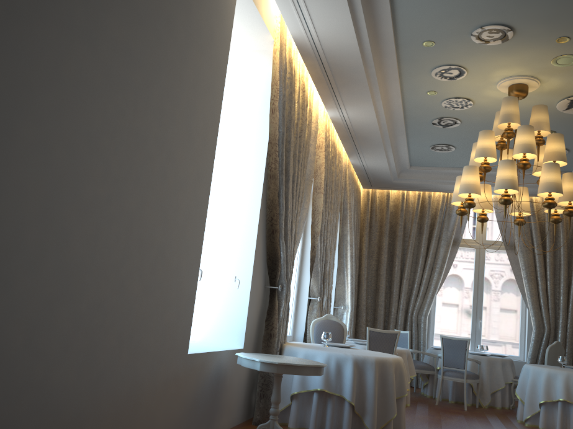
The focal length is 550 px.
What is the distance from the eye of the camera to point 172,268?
397 centimetres

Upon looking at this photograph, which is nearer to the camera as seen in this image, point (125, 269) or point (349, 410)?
point (125, 269)

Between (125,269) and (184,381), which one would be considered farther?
(184,381)

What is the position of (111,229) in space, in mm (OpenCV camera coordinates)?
(-1019, 88, 3186)

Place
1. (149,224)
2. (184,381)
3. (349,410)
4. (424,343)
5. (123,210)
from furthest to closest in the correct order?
(424,343) → (349,410) → (184,381) → (149,224) → (123,210)

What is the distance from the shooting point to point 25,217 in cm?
250

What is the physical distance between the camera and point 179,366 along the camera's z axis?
13.7 ft

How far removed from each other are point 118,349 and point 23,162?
1373 millimetres

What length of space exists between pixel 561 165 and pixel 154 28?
16.8ft

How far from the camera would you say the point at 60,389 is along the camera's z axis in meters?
2.82

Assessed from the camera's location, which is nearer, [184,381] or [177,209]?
[177,209]

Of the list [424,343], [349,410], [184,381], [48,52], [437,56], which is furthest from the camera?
[424,343]

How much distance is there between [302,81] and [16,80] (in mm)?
4801

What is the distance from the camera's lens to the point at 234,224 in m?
5.90

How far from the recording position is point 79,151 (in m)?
2.85

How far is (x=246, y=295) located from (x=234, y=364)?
718 millimetres

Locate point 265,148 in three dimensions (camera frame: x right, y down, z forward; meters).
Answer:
(-0.23, -0.72, 6.00)

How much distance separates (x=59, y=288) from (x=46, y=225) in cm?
34

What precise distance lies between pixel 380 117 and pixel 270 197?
283 centimetres

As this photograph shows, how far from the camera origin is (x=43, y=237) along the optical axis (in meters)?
2.63

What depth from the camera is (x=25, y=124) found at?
247cm

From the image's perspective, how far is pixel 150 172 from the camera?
3582 mm

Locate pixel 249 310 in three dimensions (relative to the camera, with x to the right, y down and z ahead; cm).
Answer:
(-39, 100, 572)
